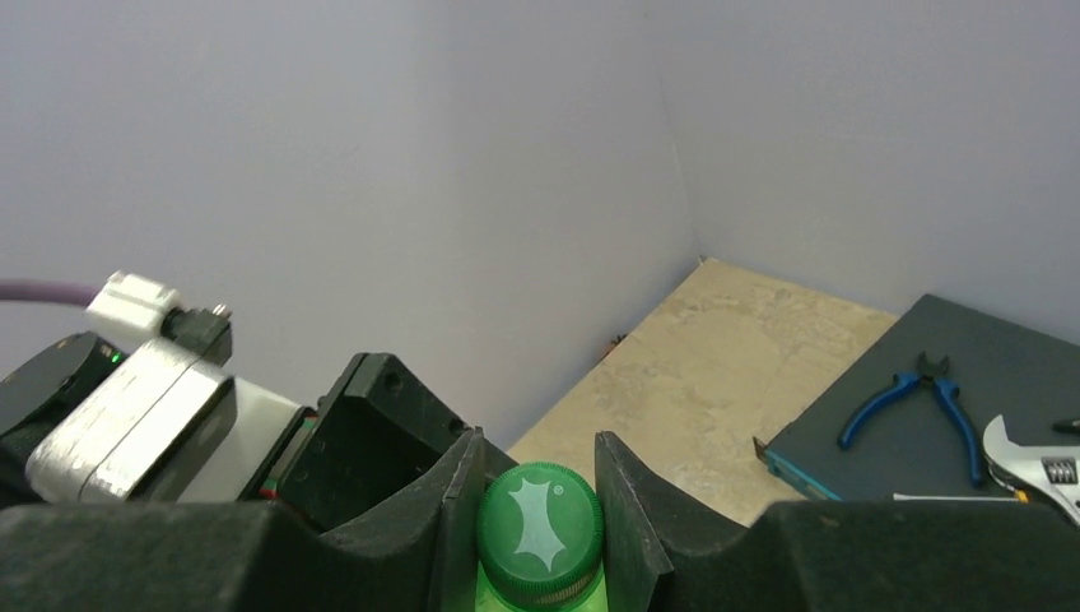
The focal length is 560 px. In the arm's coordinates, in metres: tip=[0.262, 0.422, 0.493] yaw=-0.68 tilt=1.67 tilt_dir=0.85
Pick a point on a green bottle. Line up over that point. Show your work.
Green bottle: at (541, 517)
Where the gripper would land: below the picture
Error right in the picture ≈ 0.007 m
Error up in the picture ≈ -0.032 m (measured in the arm's xy plane; from this camera angle, the point appears above the landing spot)
Picture right, in the arm's axes = (cos(yaw), sin(yaw)) = (cos(-0.68), sin(-0.68)) = (0.778, -0.629)
Picture up, in the arm's axes = (-sin(yaw), cos(yaw)) = (0.629, 0.778)
Move = error right × picture right + error up × picture up = 0.007 × (0.778, -0.629) + (-0.032) × (0.629, 0.778) = (-0.015, -0.029) m
Goal = tip + move = (0.262, 0.422) + (-0.015, -0.029) = (0.247, 0.393) m
Distance to move = √((-0.015)² + (-0.029)²) = 0.033 m
Already lined up (within 0.02 m)? 0.033 ≥ 0.02, so no
